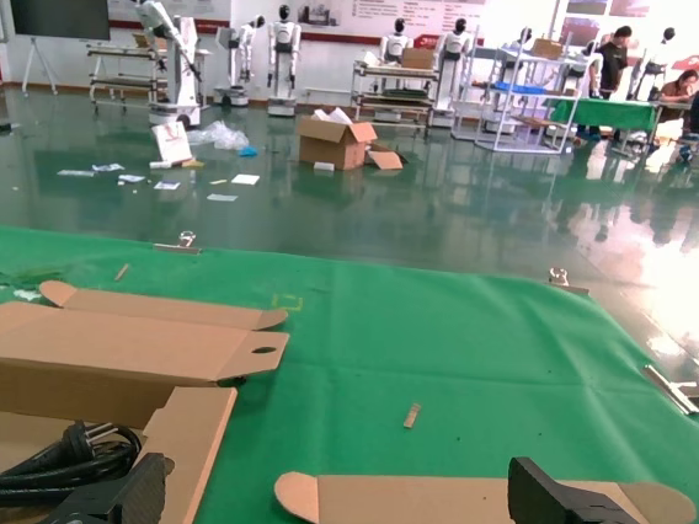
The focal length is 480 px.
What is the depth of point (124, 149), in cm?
440.5
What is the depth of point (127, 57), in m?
6.03
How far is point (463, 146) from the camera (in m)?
5.21
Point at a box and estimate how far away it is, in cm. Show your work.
Position in the image: (327, 142)
Edge pixels: (300, 141), (364, 147)
Size in pixels = sqrt((364 - 300)**2 + (147 - 141)**2) = 64 px
Physical size ~ 56.3 cm
Distance from the camera = focal length * physical size / size in pixels = 480 * 56.3 / 64 = 422.2 cm
